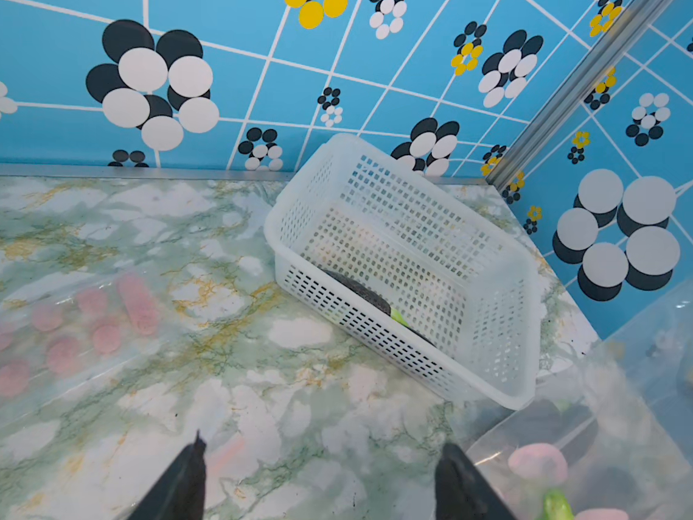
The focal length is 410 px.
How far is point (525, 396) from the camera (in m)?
0.445
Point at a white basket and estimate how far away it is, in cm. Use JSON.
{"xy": [362, 220], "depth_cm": 66.8}
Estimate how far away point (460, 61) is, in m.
0.667
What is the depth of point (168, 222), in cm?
54.2
